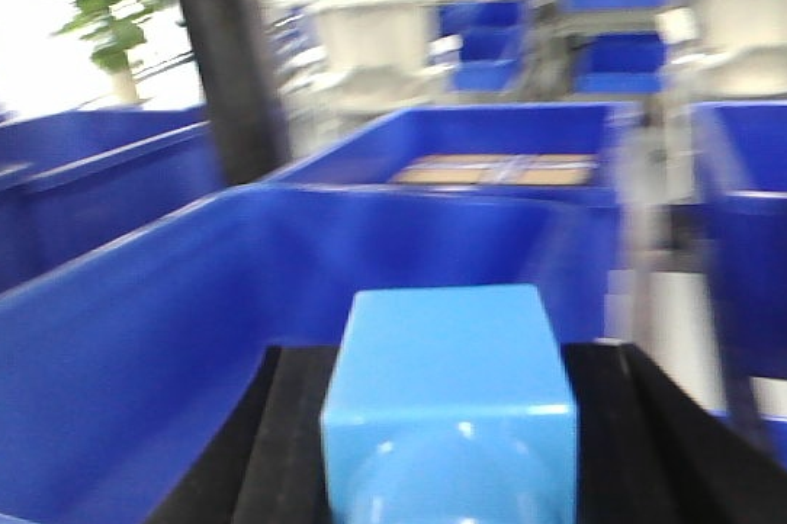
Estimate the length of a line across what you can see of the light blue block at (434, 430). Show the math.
Real span ≈ 2.9 cm
Edges: (323, 430), (577, 430)
Span in the image = 577 − 323 = 254 px
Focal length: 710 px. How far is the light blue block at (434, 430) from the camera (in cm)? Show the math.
Depth = focal length × real span ÷ span in the image = 710 × 2.9 ÷ 254 = 8.1 cm
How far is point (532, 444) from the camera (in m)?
0.083
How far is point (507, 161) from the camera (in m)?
1.011
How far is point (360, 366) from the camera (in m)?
0.092
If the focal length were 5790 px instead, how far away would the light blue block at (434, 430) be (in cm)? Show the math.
Depth = focal length × real span ÷ span in the image = 5790 × 2.9 ÷ 254 = 66.1 cm
